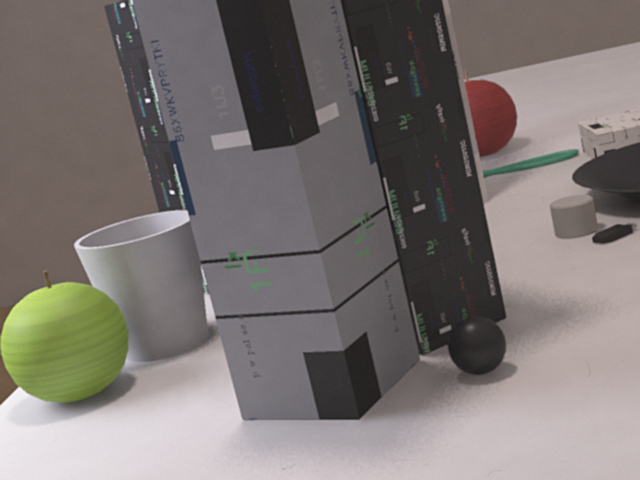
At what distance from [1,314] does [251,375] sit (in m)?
3.525

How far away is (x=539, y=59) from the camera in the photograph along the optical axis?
3.742 m

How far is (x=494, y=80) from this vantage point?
1624 millimetres

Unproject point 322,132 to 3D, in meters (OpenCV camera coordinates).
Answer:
(0.001, -0.050, 0.546)

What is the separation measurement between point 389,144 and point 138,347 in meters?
0.223

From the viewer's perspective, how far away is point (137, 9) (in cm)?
54.1

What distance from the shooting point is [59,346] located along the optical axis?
0.646 m

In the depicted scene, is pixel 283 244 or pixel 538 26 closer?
pixel 283 244

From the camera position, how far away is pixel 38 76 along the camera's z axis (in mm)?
3841

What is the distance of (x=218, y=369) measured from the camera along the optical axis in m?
0.676

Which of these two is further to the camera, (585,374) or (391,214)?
(391,214)

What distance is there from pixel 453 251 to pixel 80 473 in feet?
0.730

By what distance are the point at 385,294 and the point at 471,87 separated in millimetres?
534

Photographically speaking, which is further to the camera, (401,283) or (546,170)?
(546,170)

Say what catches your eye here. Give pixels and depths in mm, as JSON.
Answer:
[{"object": "plug", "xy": [613, 233], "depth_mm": 741}, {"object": "ball", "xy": [477, 345], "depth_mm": 560}]

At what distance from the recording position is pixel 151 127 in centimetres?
83.8

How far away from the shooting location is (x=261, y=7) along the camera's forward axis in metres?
0.510

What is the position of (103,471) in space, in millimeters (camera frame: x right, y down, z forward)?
(-104, 112, 566)
